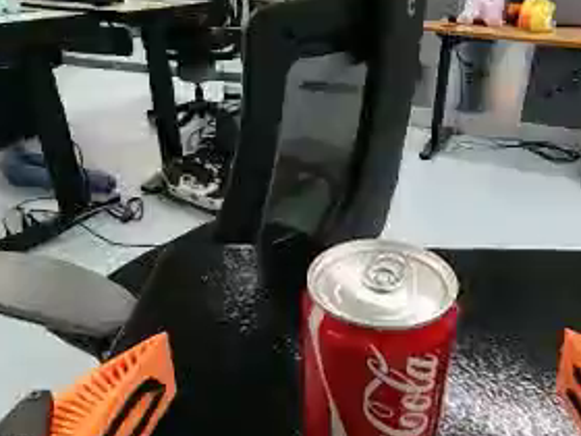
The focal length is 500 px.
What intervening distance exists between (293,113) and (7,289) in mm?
450

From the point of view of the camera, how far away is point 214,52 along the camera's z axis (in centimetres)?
282.3

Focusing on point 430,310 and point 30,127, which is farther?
point 30,127

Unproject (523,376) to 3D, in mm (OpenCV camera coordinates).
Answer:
(143, 98, 283)

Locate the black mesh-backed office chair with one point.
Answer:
(303,144)

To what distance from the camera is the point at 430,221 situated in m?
2.147

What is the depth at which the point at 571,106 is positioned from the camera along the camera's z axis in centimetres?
267.4

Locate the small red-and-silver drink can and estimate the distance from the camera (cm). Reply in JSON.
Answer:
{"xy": [384, 407], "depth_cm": 18.0}

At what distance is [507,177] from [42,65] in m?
2.142

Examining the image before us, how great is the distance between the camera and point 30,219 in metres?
1.974

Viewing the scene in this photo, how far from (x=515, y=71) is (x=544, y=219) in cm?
109.2

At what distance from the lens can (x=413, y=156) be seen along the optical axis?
2832 millimetres

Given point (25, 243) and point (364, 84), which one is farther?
point (25, 243)

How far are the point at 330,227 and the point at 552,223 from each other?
1.877 metres

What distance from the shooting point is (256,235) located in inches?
20.93

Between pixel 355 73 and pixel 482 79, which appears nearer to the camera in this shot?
pixel 355 73

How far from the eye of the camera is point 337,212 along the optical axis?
0.604 meters

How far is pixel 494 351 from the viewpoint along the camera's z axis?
0.303 m

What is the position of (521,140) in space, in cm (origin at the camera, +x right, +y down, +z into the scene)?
(143.2, -48.2, 291.0)
